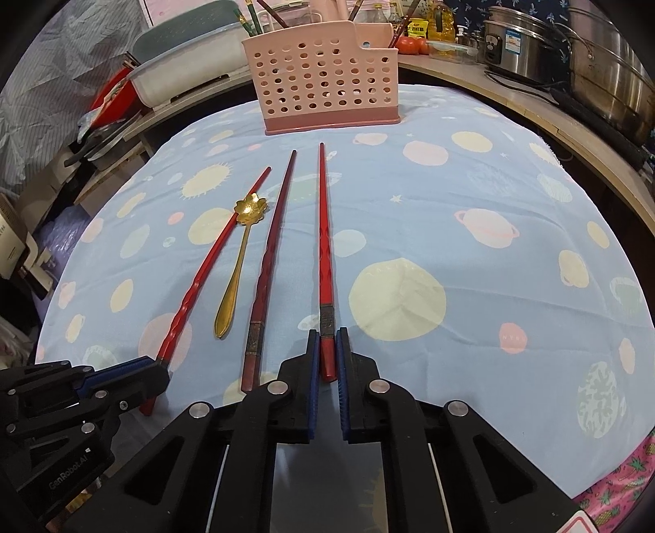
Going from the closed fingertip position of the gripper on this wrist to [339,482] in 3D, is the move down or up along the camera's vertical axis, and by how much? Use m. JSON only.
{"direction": "down", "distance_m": 0.056}

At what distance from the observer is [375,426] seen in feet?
0.209

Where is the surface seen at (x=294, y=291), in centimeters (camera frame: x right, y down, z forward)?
(-2.0, 0.9, 15.0)

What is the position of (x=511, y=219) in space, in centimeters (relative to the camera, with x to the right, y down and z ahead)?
(14.5, -4.5, 16.1)

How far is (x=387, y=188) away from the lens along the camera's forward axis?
196mm

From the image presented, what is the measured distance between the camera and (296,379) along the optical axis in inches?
3.35

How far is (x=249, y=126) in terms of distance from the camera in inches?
13.60

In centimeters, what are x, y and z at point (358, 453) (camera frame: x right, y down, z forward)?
(1.3, 8.0, 9.4)

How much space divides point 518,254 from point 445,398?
115mm

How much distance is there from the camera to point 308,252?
16.7 cm

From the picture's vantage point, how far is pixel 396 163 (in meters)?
0.219

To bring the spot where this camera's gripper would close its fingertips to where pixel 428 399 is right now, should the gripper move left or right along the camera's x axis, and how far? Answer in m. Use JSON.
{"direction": "right", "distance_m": 0.046}

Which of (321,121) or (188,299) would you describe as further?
(321,121)

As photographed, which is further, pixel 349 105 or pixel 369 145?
pixel 349 105

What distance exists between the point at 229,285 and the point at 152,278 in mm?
86

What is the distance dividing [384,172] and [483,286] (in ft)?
0.437

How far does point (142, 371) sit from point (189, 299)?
0.063 meters

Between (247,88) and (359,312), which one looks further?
(247,88)

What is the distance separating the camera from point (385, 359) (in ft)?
0.390

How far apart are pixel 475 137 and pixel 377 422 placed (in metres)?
0.329

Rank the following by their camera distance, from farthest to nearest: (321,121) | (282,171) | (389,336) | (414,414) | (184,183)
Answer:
(321,121) → (184,183) → (282,171) → (389,336) → (414,414)

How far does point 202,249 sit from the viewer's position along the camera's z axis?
7.33 inches

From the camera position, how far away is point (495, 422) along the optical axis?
0.291 ft

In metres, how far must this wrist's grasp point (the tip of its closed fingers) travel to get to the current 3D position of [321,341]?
0.008

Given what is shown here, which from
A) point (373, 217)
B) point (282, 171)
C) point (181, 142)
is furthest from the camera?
point (181, 142)

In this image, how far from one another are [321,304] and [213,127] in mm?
449

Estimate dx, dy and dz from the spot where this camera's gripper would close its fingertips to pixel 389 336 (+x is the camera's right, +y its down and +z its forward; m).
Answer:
(0.030, -0.005, -0.004)
